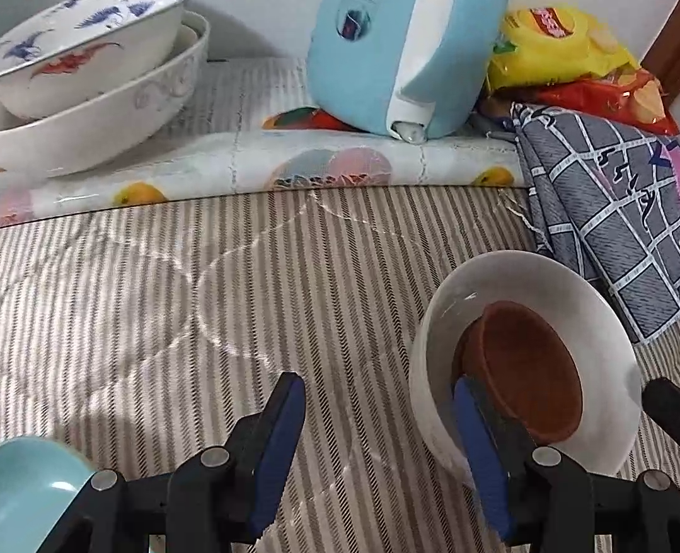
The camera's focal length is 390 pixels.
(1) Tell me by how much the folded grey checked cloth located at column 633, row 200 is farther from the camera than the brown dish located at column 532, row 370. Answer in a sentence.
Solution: Seen from the camera, the folded grey checked cloth located at column 633, row 200 lies further off than the brown dish located at column 532, row 370 by about 8.1 cm.
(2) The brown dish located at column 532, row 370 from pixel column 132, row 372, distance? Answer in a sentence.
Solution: The estimated distance from pixel column 132, row 372 to the brown dish located at column 532, row 370 is 20.0 cm.
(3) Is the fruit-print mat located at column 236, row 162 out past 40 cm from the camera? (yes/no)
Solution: no
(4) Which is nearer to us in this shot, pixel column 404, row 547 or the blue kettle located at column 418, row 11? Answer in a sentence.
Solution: Out of pixel column 404, row 547 and the blue kettle located at column 418, row 11, closest to the camera is pixel column 404, row 547.
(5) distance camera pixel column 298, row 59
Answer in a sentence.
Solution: Seen from the camera, pixel column 298, row 59 lies at a depth of 34.2 cm.
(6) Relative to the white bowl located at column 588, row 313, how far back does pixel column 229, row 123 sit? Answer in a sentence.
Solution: From the viewpoint, pixel column 229, row 123 is farther than the white bowl located at column 588, row 313 by approximately 10.3 cm.
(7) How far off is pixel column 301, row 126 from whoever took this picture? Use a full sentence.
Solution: The camera's distance to pixel column 301, row 126 comes out to 28.4 cm.
